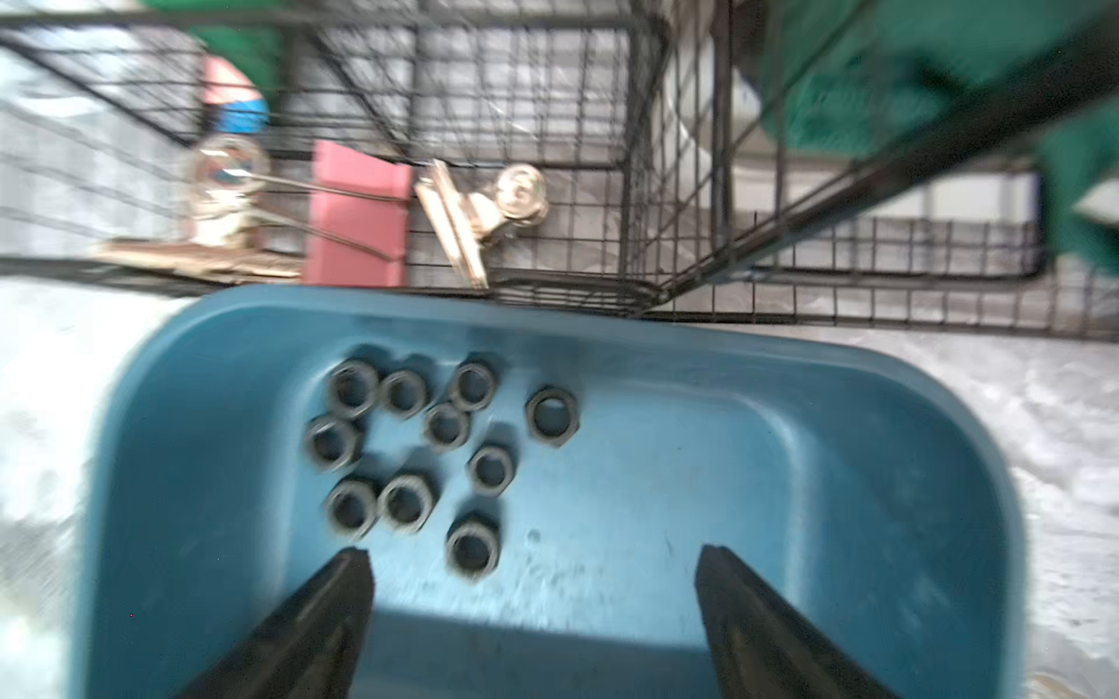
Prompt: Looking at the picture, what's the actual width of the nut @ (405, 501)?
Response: 2.1 cm

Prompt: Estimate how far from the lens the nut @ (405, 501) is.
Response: 16.1 cm

